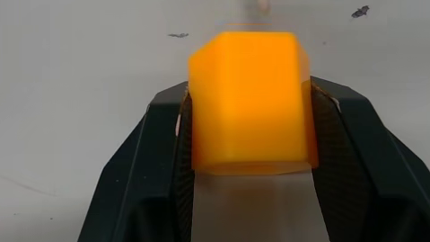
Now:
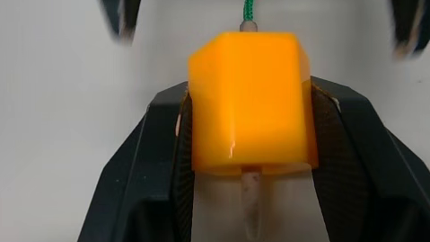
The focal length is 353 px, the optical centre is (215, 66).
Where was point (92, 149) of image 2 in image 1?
[1, 106]
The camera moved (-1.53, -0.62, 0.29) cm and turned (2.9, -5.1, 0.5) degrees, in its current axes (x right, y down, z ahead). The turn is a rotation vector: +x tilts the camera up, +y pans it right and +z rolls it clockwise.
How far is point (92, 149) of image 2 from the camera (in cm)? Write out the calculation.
Match in image 1: (1, 106)
Lens distortion: small
Without the rotation = (1, 106) rotated by (-2.9, 5.1, -0.5) degrees = (41, 124)
Shift in x = 41 - 92 = -51 px
Pixels from centre = 41 - 215 = -174 px
Depth = (focal length · move right - pixels from centre · move ahead) / shift = (353 · (-1.53) - (-174) · 0.29) / (-51) = (-540.09 - (-50.46)) / (-51) = -489.63 / (-51) = 9.6 cm
